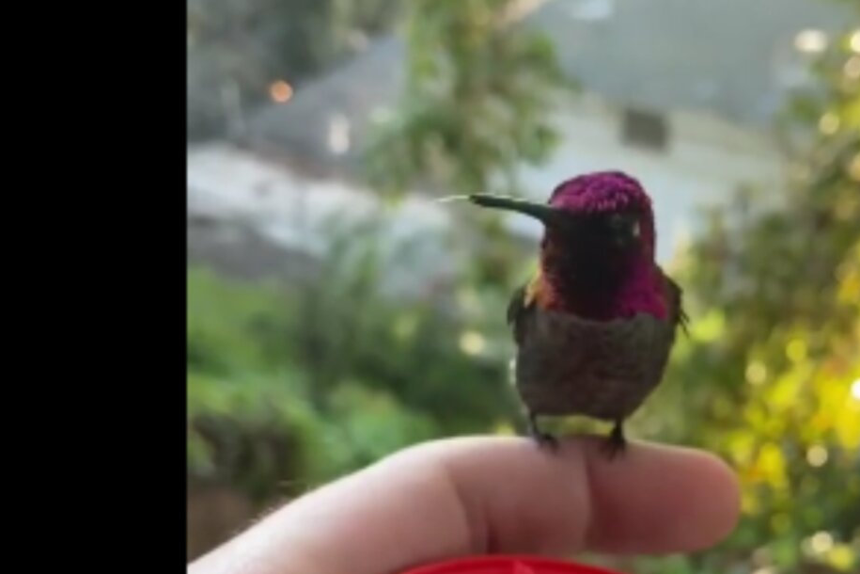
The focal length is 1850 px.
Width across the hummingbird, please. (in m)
Something like 0.032 m.
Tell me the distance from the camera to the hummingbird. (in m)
Around 0.334 m.
